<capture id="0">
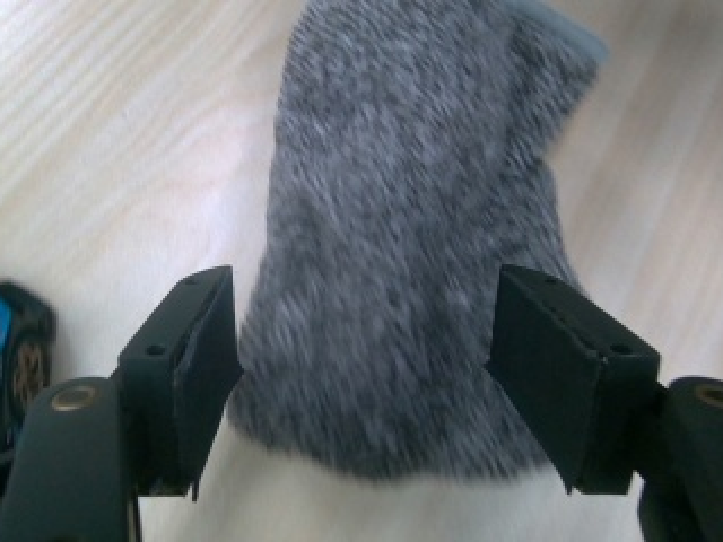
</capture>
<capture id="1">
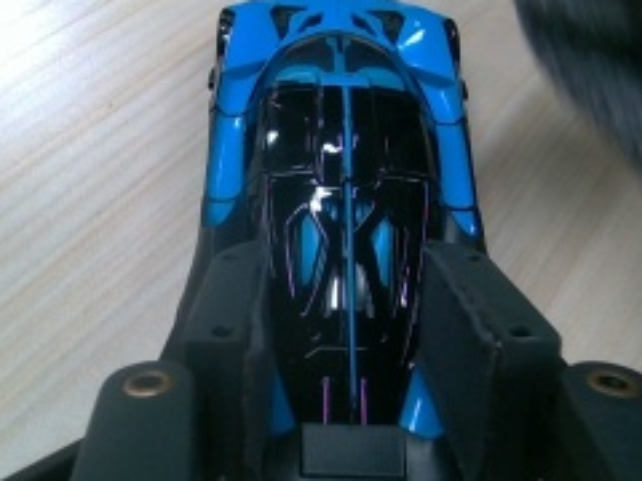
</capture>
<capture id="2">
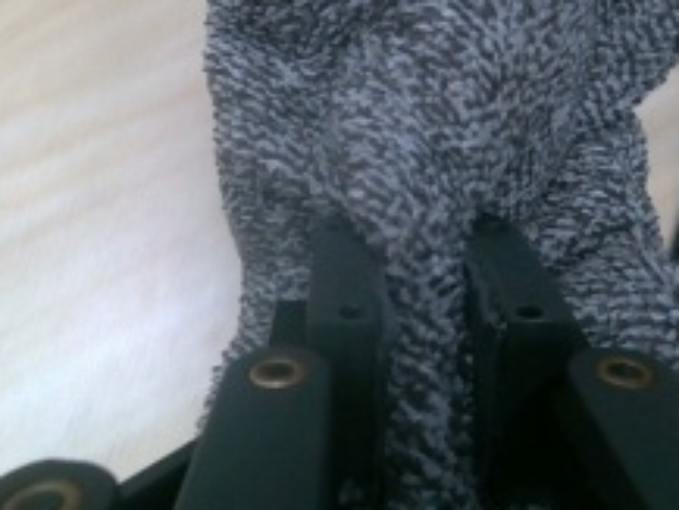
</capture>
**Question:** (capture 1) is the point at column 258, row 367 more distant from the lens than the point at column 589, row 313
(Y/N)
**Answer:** N

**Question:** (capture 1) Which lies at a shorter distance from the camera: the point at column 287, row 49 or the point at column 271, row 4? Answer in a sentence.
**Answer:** The point at column 287, row 49 is closer to the camera.

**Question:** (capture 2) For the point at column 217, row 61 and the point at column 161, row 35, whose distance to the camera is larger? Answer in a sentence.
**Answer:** It's the point at column 161, row 35.

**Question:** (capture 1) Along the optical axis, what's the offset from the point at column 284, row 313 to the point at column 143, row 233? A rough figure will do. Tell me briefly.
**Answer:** by 54 millimeters

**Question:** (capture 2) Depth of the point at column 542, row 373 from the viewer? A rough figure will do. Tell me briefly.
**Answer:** Estimated at 68 millimeters.

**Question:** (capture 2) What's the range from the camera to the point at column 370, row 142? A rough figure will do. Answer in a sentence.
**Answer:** The depth is 78 millimeters.

